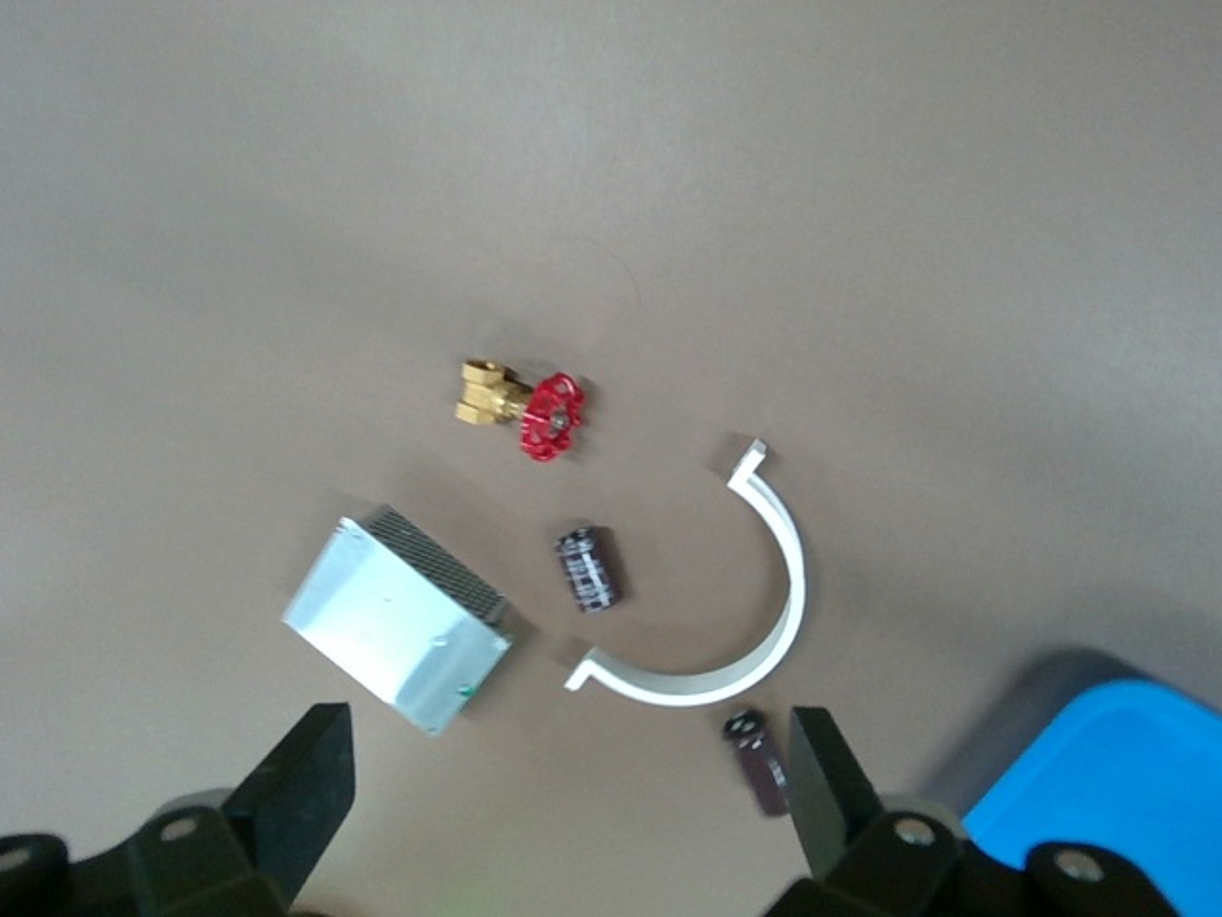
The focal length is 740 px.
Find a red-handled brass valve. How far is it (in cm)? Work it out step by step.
Pixel: (493, 396)
Opposite edges: (461, 402), (580, 422)
Span in pixels = √((580 - 461)² + (422 - 402)²) = 121 px
True span ≈ 7.2 cm
Distance = focal length × true span / span in pixels = 740 × 7.2 / 121 = 44.0 cm
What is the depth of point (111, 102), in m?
0.458
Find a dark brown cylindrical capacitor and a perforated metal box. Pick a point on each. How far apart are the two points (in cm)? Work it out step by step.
Dark brown cylindrical capacitor: at (583, 558), depth ≈ 44.5 cm
Perforated metal box: at (388, 602), depth ≈ 47.1 cm
Gap across the image ≈ 12.9 cm
Depth gap = 47.1 - 44.5 = 2.6 cm
Total distance = √(gap across the image² + depth gap²) = √(12.9² + 2.6²) = 13.2 cm
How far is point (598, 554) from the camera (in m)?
0.449
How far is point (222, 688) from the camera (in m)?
0.573
